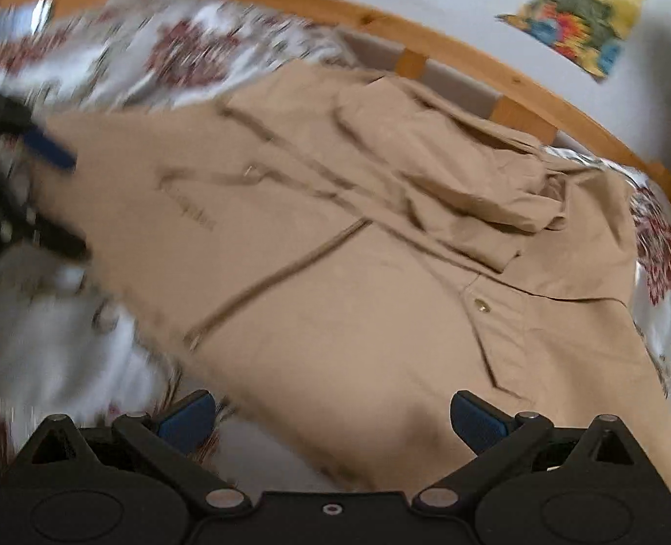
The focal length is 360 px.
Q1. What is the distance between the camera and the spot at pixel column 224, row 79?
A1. 47.2 cm

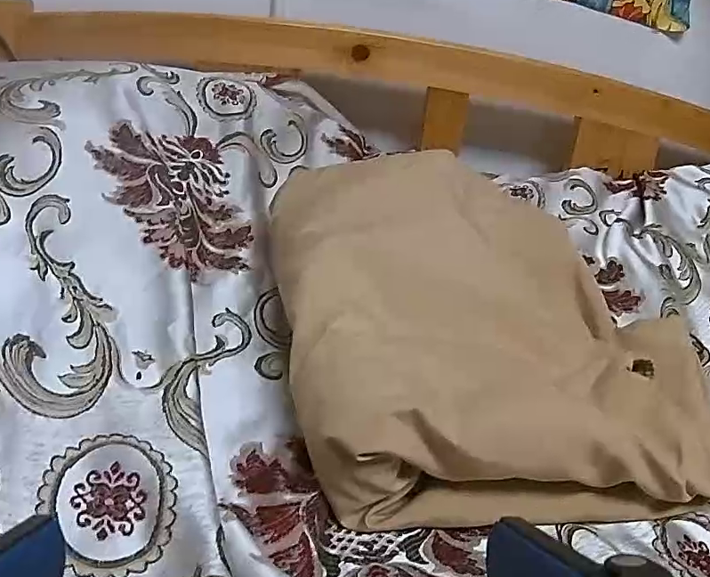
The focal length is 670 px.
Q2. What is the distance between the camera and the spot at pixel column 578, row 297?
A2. 46.8 cm

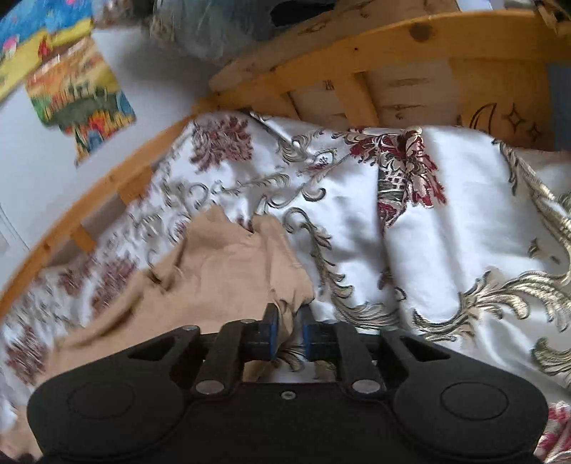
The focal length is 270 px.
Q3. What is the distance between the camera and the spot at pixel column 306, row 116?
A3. 48.8 cm

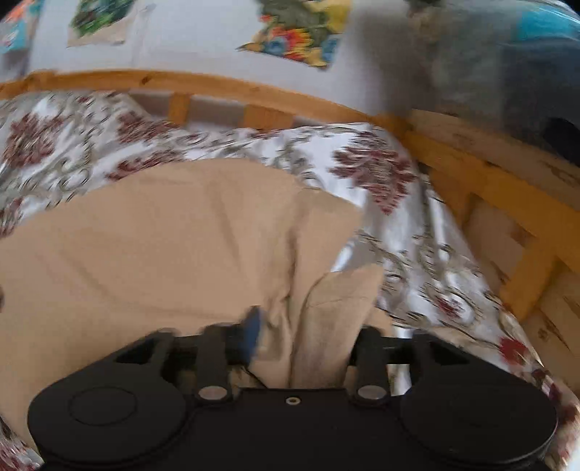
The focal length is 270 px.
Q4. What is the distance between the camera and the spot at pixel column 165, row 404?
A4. 4.8 cm

